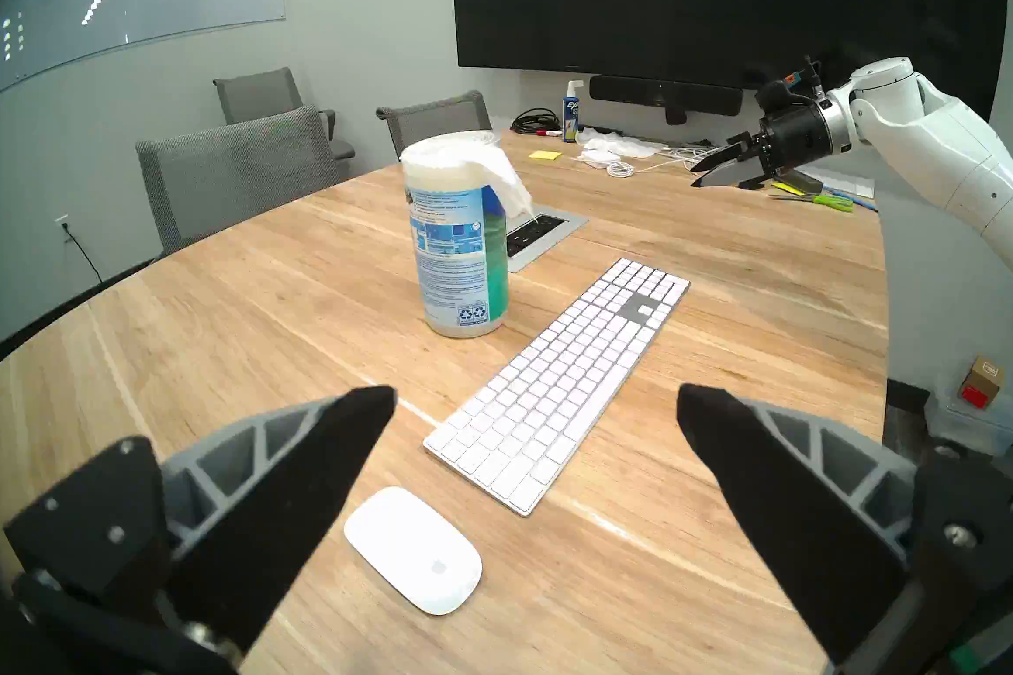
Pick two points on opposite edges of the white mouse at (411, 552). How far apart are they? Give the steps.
Actual size ≈ 5.7 cm
Opposite edges: (387, 580), (444, 518)
Size in the image = √((444 − 387)² + (580 − 518)²) = 84 px
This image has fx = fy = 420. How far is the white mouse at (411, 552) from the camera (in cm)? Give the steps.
Distance from the camera = focal length × actual size / size in the image = 420 × 5.7 / 84 = 28.5 cm
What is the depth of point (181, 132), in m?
1.892
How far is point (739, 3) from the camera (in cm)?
101.9
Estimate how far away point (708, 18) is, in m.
1.077
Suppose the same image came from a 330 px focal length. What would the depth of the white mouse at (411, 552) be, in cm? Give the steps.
Distance from the camera = focal length × actual size / size in the image = 330 × 5.7 / 84 = 22.4 cm
